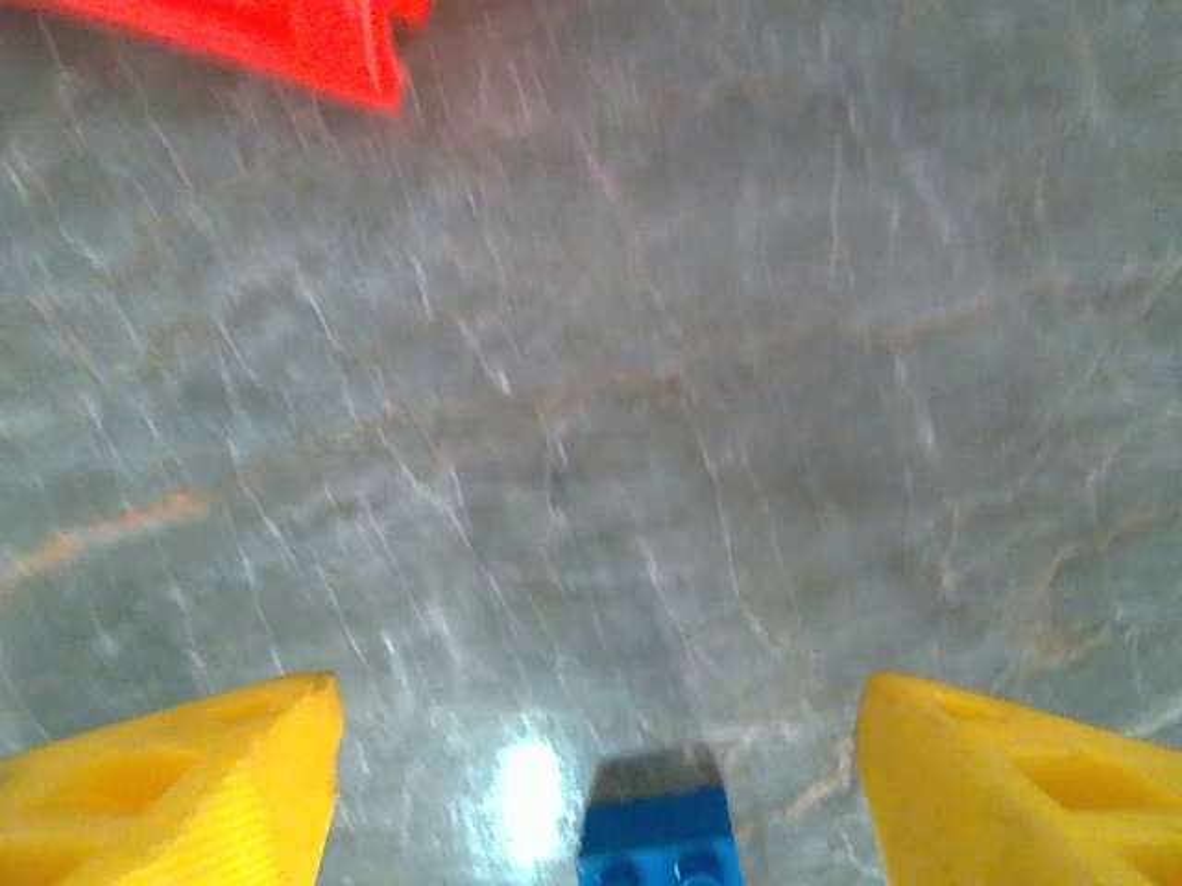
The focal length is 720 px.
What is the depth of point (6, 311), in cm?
16.5
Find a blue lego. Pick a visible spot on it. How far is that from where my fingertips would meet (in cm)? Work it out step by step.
Where the fingertips would meet: pixel (601, 708), depth ≈ 9.3 cm
Blue lego: pixel (658, 840), depth ≈ 14.2 cm
Ahead = object depth - fingertip depth = 14.2 - 9.3 = 4.9 cm
Right of the fingertips ≈ 1.2 cm
Down from the fingertips ≈ 4.5 cm
Straight-line distance = √(ahead² + right² + down²) = √(4.9² + 1.2² + 4.5²) = 6.8 cm
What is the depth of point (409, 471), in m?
0.158
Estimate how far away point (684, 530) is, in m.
0.154
